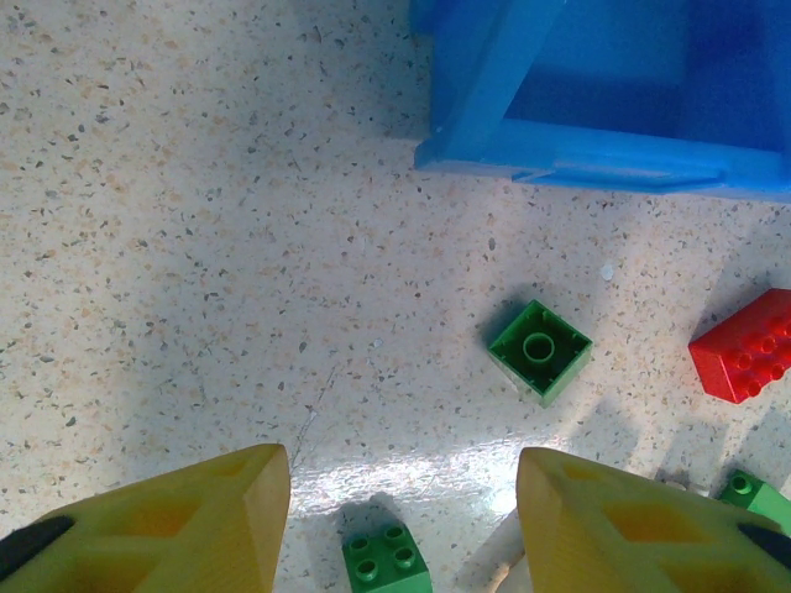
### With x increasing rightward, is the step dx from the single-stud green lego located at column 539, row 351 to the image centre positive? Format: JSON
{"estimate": "no"}

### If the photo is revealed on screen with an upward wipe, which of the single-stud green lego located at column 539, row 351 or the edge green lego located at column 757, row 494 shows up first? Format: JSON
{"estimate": "the edge green lego"}

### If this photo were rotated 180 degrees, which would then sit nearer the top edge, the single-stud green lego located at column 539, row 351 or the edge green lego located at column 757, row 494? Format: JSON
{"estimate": "the edge green lego"}

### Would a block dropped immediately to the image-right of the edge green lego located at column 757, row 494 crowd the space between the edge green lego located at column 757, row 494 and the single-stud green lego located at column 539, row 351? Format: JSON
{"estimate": "no"}

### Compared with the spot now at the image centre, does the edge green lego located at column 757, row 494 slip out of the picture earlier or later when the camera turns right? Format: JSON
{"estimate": "later"}

